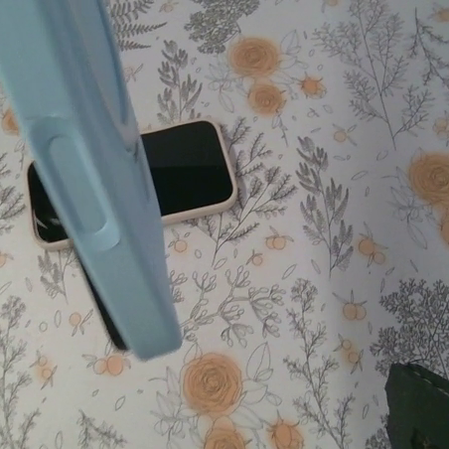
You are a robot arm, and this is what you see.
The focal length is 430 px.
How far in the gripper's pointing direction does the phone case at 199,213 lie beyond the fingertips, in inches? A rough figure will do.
roughly 8 in

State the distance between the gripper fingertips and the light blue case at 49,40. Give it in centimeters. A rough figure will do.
roughly 8 cm

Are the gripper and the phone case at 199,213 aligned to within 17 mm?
no

